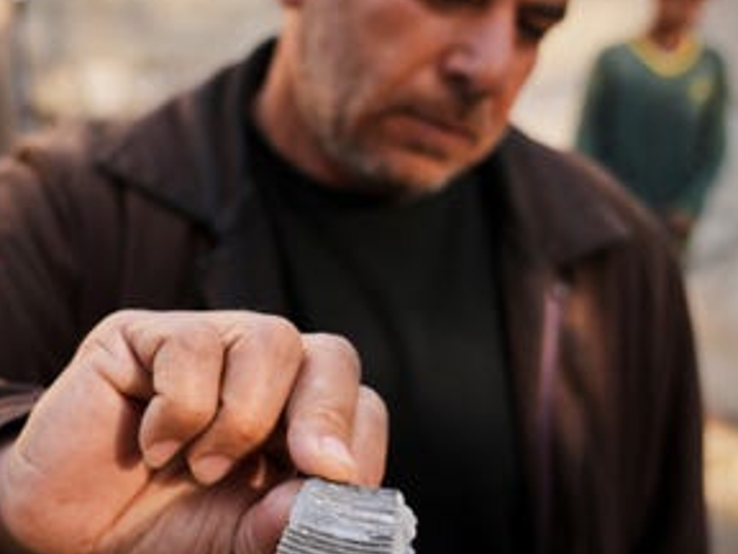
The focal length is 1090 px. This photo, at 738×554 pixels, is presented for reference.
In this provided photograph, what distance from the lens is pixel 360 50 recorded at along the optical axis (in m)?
1.55

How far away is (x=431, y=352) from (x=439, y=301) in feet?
0.29

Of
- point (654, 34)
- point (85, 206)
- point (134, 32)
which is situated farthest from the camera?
point (134, 32)

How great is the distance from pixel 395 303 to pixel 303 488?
82cm

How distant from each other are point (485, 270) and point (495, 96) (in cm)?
28

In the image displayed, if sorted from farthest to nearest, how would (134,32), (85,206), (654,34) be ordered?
(134,32)
(654,34)
(85,206)

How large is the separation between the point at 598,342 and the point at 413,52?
497mm

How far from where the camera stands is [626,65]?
442cm

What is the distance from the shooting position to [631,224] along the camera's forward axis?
171 cm

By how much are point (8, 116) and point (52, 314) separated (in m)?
2.81

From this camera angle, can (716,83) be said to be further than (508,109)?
Yes

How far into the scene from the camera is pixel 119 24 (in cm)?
528

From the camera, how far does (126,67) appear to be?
17.4 feet

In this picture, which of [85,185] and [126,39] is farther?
[126,39]

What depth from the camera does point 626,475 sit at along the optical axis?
1.66 metres

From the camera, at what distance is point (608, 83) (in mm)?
4421

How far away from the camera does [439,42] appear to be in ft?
5.04

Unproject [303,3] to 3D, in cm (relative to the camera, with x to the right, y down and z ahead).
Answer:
(-10, -42, 165)

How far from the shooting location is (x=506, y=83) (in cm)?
155

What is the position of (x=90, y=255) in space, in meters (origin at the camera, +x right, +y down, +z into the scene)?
(-0.39, -0.03, 1.48)

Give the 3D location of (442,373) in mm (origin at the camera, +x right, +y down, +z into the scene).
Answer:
(103, 138, 1587)

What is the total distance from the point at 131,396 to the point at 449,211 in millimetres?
926

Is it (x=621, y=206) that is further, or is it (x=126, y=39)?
(x=126, y=39)
